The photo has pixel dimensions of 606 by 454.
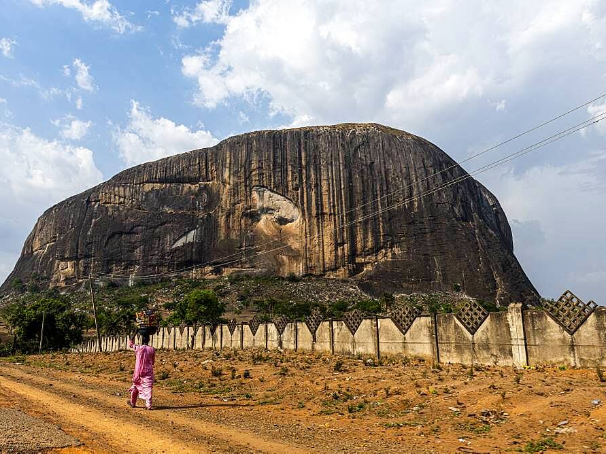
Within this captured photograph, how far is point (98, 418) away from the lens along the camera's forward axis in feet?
33.2

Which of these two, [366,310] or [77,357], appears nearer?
[77,357]

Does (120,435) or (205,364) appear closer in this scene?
(120,435)

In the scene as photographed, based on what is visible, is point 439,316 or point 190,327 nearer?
point 439,316

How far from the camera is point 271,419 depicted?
36.9 ft

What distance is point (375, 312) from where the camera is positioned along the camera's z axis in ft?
244

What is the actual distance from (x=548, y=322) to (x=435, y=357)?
4569 mm

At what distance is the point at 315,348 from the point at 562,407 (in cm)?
1593

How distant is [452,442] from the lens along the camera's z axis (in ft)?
28.3

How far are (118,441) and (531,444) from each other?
7032mm

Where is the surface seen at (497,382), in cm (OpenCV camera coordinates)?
(494, 396, 1198)

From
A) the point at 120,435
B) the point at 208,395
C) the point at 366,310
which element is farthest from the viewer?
the point at 366,310

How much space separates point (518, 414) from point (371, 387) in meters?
5.05

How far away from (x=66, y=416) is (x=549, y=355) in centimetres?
1277

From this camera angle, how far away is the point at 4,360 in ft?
118

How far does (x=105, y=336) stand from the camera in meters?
57.4

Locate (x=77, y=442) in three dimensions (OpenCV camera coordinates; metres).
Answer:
(-3.67, 3.50, 7.72)

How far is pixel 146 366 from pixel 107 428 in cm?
303

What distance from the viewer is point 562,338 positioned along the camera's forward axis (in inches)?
532

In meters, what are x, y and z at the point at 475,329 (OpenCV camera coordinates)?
(5.88, 3.49, 16.04)

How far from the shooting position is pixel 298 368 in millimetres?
19014

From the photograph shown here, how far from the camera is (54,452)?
7012 millimetres

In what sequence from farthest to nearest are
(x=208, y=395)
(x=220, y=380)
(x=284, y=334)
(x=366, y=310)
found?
1. (x=366, y=310)
2. (x=284, y=334)
3. (x=220, y=380)
4. (x=208, y=395)
